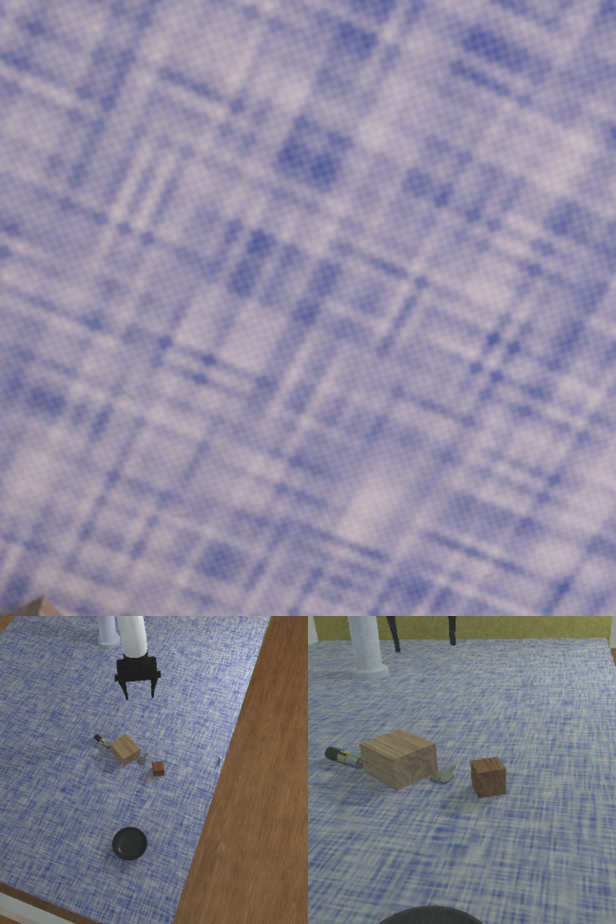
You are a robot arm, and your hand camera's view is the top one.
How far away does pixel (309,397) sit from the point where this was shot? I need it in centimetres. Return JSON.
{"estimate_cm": 25.4}

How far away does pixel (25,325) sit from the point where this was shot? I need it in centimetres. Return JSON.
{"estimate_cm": 24.5}

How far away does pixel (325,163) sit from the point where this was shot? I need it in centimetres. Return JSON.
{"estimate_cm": 23.3}

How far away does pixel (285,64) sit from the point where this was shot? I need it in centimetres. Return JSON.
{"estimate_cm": 22.5}

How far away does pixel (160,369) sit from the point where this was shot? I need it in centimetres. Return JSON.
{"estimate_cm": 25.0}

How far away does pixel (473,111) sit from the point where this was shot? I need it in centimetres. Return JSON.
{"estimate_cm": 23.0}

